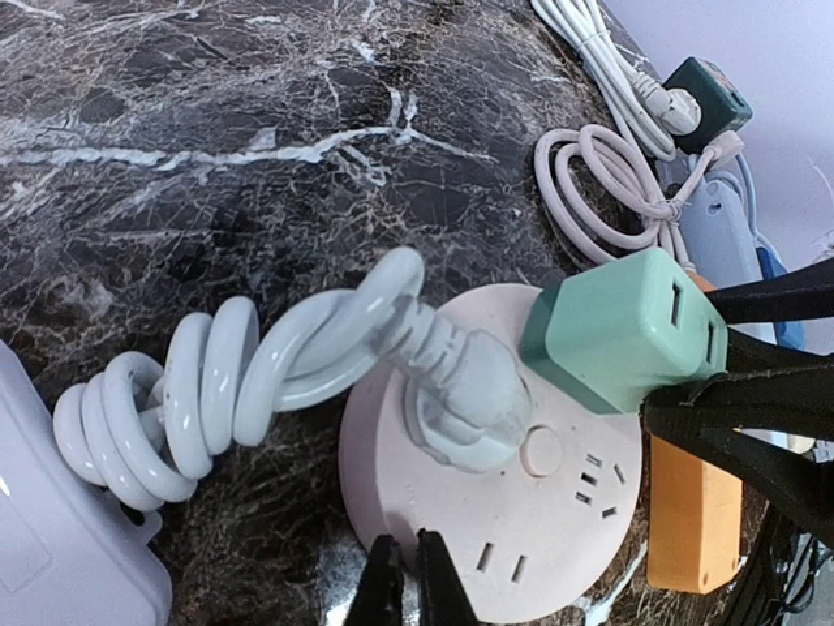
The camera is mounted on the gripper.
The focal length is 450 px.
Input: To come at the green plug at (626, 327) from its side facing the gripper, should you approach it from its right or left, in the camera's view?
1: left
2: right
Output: 1: left
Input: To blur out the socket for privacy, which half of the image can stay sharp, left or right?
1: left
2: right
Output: 1: left
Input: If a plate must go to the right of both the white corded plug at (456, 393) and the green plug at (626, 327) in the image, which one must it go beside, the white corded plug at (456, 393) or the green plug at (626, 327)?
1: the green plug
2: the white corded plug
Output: 1: the green plug
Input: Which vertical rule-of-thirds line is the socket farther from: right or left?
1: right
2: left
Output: 2: left
